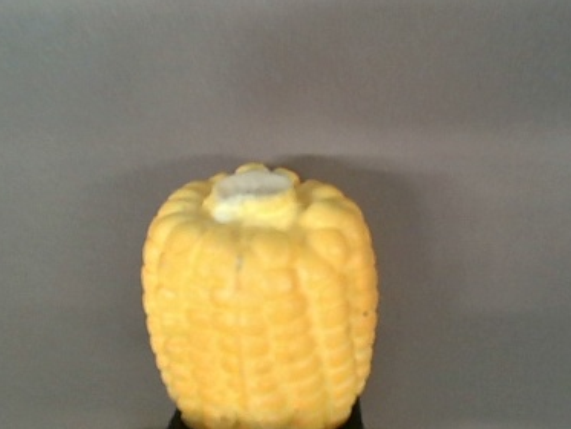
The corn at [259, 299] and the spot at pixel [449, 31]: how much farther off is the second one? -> Approx. 3.1 centimetres.
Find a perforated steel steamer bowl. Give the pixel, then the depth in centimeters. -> There isn't a perforated steel steamer bowl in this view.
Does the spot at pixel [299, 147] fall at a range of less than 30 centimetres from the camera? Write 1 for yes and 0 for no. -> 1
